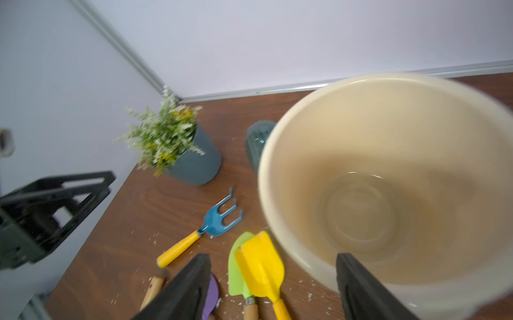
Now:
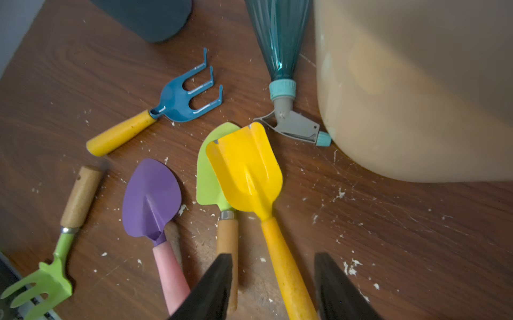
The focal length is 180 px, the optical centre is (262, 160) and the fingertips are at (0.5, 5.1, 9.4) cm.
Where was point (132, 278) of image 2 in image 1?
out of view
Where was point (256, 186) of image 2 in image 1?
[267, 276]
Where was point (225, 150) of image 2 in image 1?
[246, 252]
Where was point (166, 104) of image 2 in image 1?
[207, 224]
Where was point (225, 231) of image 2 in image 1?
[249, 314]
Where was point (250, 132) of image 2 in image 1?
[260, 238]
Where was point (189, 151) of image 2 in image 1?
[222, 255]
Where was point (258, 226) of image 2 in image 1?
[271, 308]
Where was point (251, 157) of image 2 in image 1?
[262, 255]
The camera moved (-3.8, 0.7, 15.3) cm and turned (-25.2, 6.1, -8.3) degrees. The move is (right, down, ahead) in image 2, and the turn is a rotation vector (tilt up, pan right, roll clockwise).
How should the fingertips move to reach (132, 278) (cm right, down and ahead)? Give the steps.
In image 1: out of view, so can't triangulate
Depth ≈ 23.1 cm
Right of the camera ≈ -16.9 cm
Down from the camera ≈ 14.1 cm
From the fingertips = (right, down, depth) − fingertips = (-16.9, 14.1, 23.1) − (0.5, 5.1, 9.4) = (-17.4, 9.0, 13.7) cm
Between the fingers? no
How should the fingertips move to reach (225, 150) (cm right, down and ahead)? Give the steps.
In image 1: (246, 252)
Lens distortion: small, but non-square pixels can throw off triangulation
Depth ≈ 20.8 cm
Right of the camera = (x − centre x) × depth ÷ focal length = (225 − 262) × 20.8 ÷ 180 = -4.3 cm
Down from the camera = (y − centre y) × depth ÷ focal length = (150 − 160) × 20.8 ÷ 180 = -1.2 cm
From the fingertips = (right, down, depth) − fingertips = (-4.3, -1.2, 20.8) − (0.5, 5.1, 9.4) = (-4.8, -6.3, 11.4) cm
Between the fingers? no
